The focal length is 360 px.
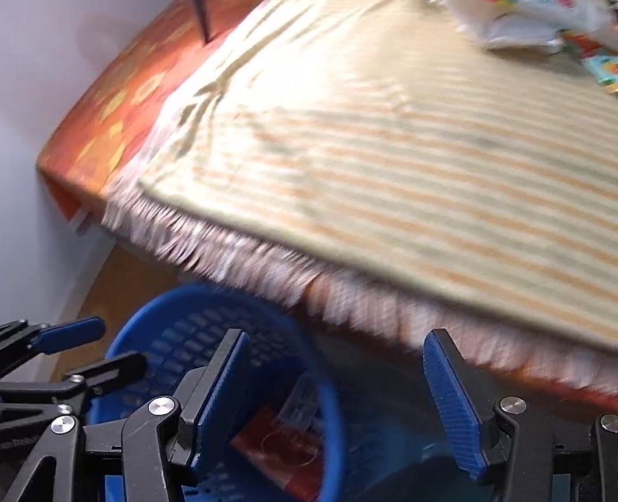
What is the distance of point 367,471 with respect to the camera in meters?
0.365

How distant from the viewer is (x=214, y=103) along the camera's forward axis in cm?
29.0

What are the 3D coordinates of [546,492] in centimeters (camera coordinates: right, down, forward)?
(4.3, 4.6, 4.4)

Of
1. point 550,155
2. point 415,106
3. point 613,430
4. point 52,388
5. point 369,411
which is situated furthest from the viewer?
point 369,411

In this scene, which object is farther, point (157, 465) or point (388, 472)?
point (388, 472)

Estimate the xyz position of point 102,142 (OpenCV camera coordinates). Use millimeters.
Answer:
(-286, -145, 415)

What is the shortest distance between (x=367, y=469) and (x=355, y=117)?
381mm

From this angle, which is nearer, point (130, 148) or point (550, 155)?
point (550, 155)

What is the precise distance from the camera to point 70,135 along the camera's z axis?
528mm

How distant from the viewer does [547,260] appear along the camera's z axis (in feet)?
0.448

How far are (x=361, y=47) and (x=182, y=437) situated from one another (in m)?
0.282

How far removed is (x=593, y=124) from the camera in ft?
0.491

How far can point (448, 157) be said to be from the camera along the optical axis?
179 millimetres

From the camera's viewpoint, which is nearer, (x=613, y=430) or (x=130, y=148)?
(x=613, y=430)

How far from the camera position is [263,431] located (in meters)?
0.428

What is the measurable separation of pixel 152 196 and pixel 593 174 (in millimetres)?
310

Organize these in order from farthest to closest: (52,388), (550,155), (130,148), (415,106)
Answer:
(130,148) → (415,106) → (550,155) → (52,388)

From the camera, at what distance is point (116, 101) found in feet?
1.548

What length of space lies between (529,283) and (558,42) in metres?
0.170

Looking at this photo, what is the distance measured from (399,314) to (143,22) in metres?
0.923

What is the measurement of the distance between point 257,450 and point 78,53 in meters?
0.859

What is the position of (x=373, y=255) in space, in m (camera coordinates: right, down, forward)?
(0.031, 0.002, 0.172)

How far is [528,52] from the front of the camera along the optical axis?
189mm
